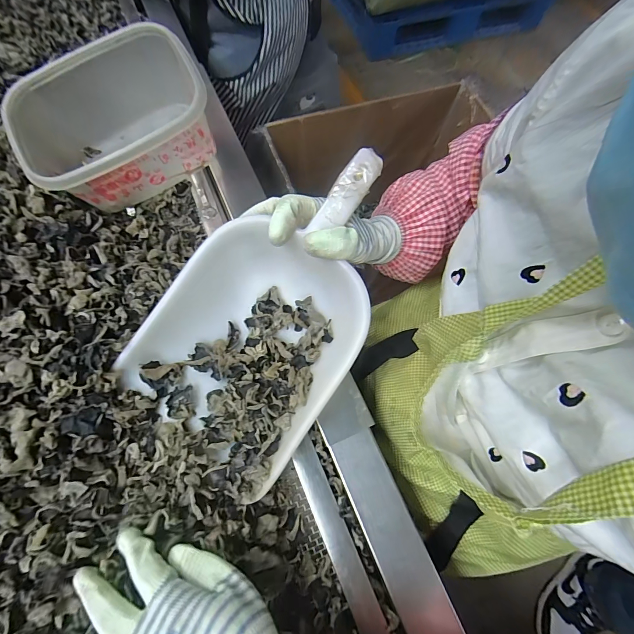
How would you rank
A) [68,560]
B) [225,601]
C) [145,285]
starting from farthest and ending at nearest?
[145,285], [68,560], [225,601]

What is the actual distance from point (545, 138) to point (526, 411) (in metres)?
0.180

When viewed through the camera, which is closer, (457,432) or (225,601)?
(225,601)

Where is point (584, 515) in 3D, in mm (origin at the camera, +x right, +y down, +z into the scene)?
(135, 100, 167)

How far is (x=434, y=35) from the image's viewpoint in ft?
5.097

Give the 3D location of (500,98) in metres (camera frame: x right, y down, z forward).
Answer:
(0.854, -1.017, 1.540)

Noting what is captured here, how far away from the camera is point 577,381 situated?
0.613 ft

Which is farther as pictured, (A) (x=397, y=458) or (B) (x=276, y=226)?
(A) (x=397, y=458)

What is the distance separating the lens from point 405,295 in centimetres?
43.7

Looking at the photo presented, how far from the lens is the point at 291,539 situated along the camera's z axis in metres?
0.309

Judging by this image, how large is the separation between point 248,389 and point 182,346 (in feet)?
0.282

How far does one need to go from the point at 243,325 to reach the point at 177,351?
0.071m

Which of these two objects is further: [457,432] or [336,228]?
[457,432]

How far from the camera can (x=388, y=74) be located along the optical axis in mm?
1615

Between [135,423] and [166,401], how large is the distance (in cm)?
3.2

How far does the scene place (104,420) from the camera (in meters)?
0.301

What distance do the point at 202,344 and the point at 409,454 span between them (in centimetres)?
25.1

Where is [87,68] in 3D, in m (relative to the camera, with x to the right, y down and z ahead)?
(-0.268, -0.291, 0.386)

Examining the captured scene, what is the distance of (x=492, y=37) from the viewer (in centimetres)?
161.8

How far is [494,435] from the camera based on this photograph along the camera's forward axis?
0.248m

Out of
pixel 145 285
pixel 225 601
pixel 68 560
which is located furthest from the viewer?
pixel 145 285

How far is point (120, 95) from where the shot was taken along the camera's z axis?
44.5 cm

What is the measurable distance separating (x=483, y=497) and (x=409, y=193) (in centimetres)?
30.3
